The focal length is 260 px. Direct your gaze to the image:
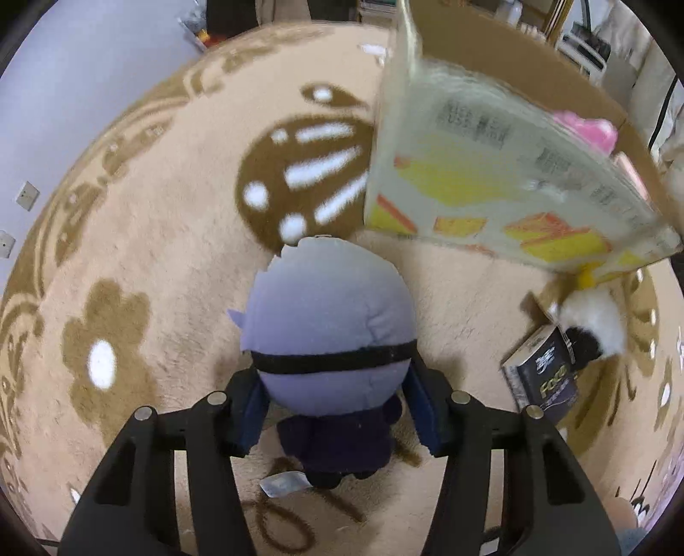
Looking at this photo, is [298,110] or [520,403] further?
[298,110]

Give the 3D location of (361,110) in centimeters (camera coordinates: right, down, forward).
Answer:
(1.9, -13.7, 18.2)

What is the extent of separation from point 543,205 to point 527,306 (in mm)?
86

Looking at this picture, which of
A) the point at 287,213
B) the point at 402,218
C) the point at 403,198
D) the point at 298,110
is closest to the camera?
the point at 403,198

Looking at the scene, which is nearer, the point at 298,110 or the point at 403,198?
the point at 403,198

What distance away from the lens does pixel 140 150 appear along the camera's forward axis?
7.06 inches

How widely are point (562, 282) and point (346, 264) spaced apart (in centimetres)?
18.7

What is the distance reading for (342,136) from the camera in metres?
0.172

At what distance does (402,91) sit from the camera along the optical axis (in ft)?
0.200

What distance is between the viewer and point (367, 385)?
85mm

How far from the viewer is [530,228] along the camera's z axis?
0.113 meters

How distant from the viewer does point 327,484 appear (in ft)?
0.297

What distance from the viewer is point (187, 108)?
19.3 cm

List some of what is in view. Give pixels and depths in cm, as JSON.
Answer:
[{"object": "cardboard box", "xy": [491, 170], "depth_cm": 8.1}, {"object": "rug", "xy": [141, 239], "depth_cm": 15.0}]

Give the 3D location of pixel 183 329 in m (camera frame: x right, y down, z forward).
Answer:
(-0.091, 0.030, 0.134)

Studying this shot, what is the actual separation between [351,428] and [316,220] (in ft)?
0.383

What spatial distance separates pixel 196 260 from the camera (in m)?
0.147

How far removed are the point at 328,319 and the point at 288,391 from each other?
0.099ft
